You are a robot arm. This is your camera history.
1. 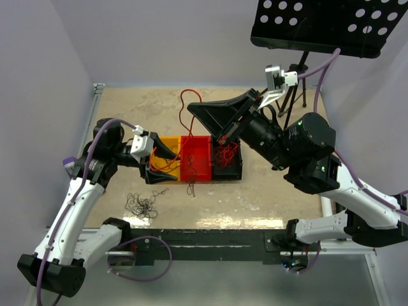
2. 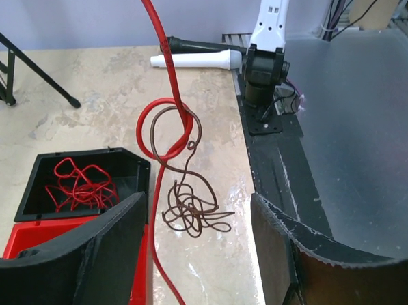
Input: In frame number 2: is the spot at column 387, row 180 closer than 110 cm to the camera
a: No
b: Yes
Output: b
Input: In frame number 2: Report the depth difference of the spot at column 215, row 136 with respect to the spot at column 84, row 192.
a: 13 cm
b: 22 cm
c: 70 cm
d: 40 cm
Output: a
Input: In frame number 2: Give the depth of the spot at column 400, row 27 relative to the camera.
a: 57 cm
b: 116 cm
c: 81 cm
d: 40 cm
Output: c
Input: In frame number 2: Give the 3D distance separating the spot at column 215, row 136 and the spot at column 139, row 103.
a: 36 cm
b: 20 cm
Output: b
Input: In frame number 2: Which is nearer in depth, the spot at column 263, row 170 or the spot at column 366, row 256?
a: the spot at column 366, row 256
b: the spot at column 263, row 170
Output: a
